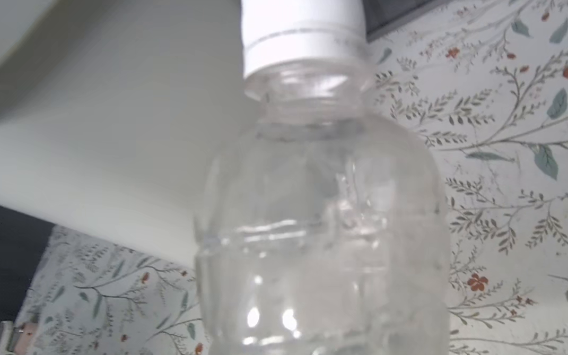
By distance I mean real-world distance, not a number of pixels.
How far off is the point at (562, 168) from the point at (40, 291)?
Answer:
Roughly 31.9 inches.
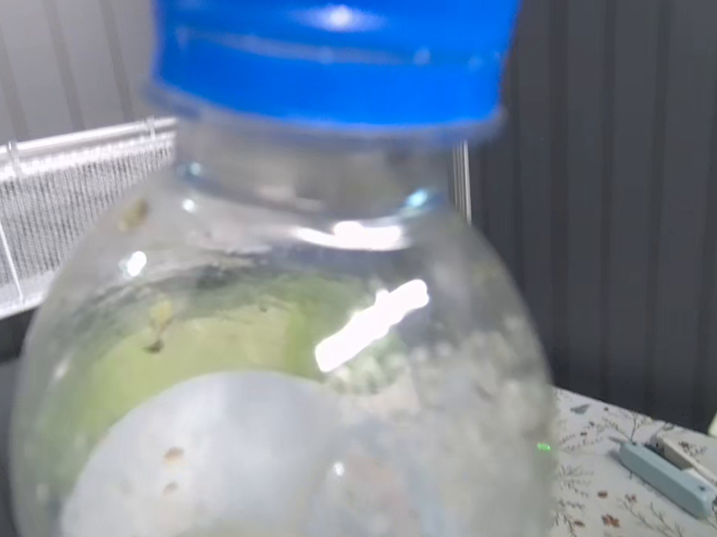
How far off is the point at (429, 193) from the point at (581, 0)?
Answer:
Roughly 30.9 inches.
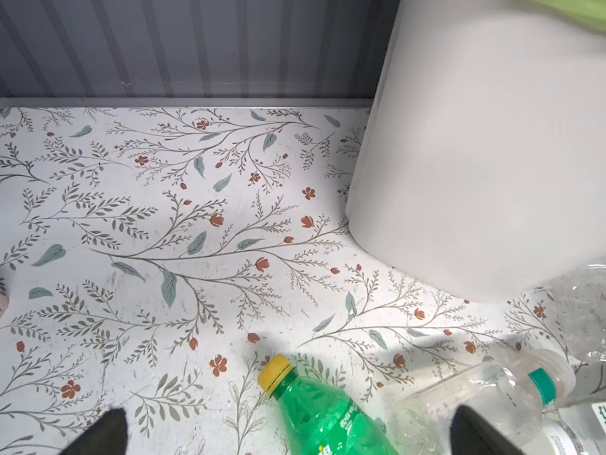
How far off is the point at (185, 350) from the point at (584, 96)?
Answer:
Roughly 12.8 inches.
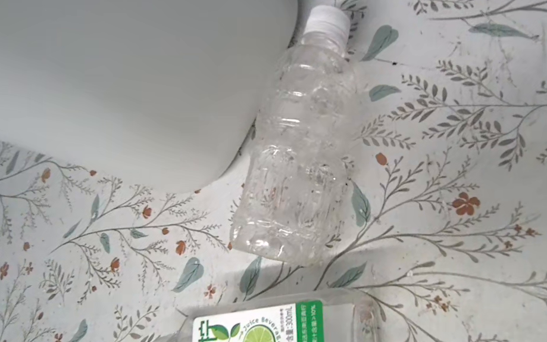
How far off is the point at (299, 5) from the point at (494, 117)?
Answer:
Roughly 7.6 inches.
